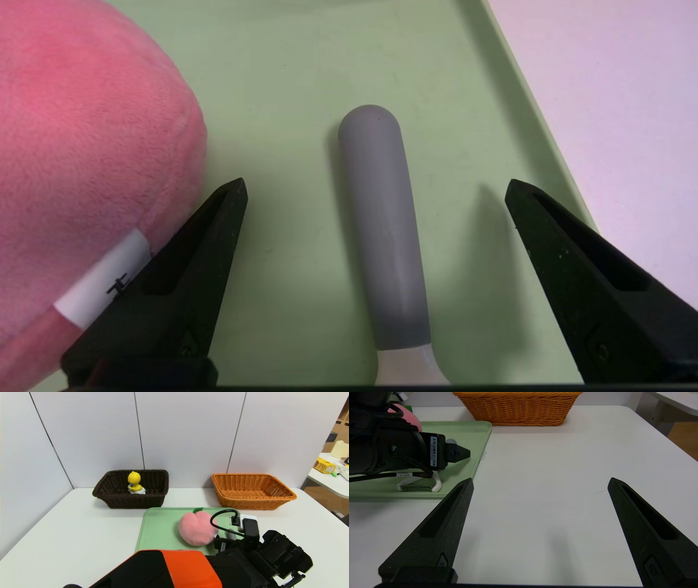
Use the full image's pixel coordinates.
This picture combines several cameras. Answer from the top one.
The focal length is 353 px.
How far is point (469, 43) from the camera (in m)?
0.17
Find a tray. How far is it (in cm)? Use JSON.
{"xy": [283, 82], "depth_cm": 15.8}
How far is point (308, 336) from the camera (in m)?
0.12
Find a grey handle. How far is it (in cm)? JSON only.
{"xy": [381, 229], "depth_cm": 11.6}
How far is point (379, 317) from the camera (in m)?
0.11
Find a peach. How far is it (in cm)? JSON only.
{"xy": [82, 136], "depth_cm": 7.0}
